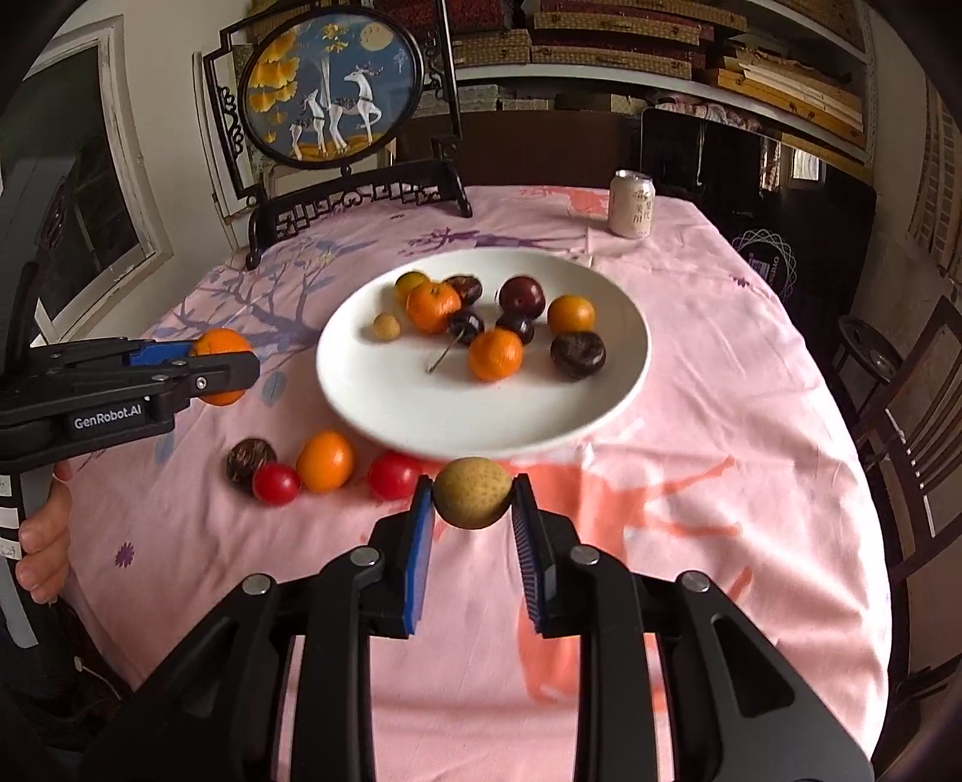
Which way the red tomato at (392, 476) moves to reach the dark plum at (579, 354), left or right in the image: right.
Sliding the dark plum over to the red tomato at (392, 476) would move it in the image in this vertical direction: down.
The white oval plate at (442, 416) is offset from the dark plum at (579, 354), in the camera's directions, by 9.3cm left, 4.2cm down and 0.1cm back.
